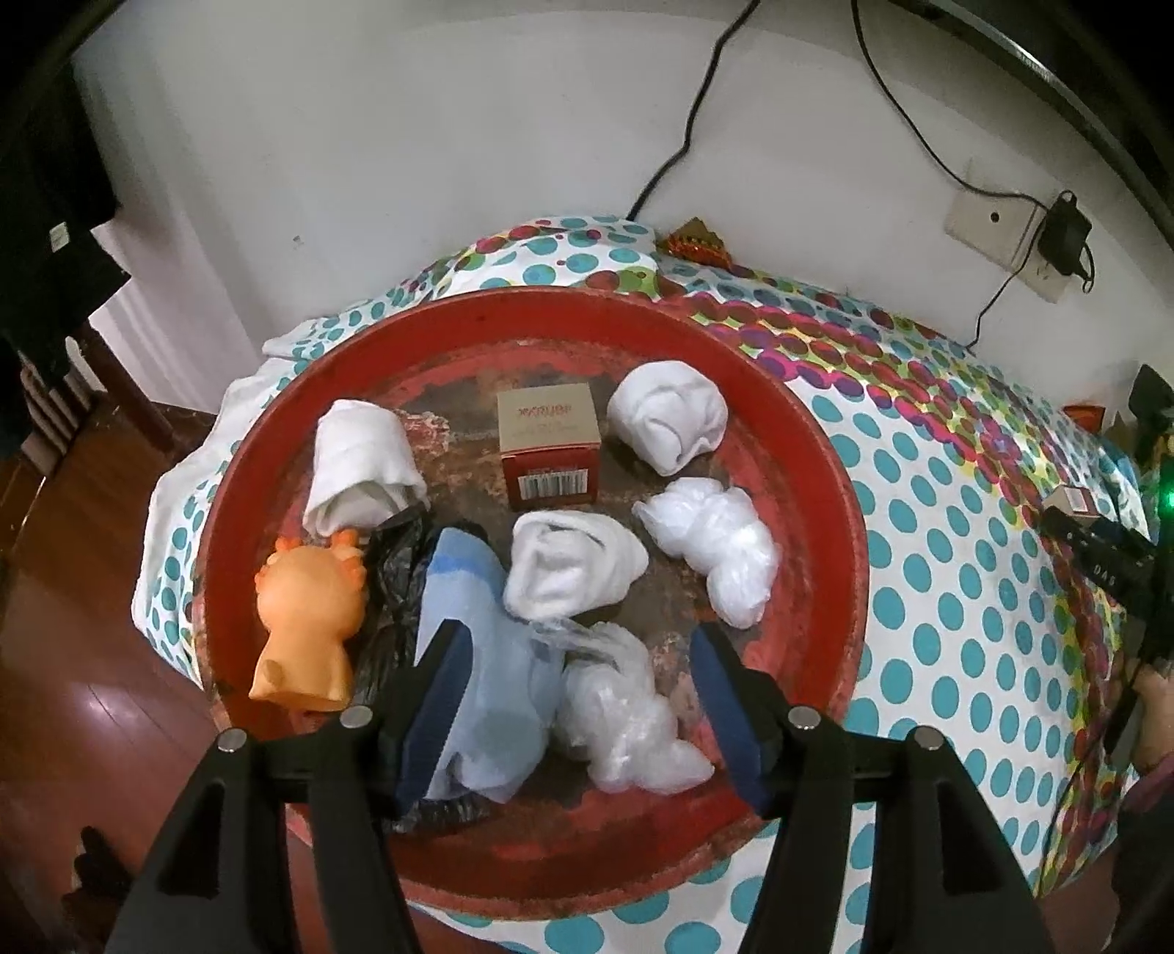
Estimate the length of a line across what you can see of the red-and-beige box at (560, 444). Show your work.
Real size: about 4.3 cm
Edges: (499, 451), (600, 441)
Size in the image = sqrt((600 - 499)^2 + (451 - 441)^2) = 101 px
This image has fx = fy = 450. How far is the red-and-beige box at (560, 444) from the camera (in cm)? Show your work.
Depth = focal length * real size / size in the image = 450 * 4.3 / 101 = 19.2 cm
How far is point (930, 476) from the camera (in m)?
0.244
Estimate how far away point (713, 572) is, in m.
0.177
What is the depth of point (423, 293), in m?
0.401
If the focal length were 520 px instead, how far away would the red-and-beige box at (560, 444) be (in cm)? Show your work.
Depth = focal length * real size / size in the image = 520 * 4.3 / 101 = 22.1 cm
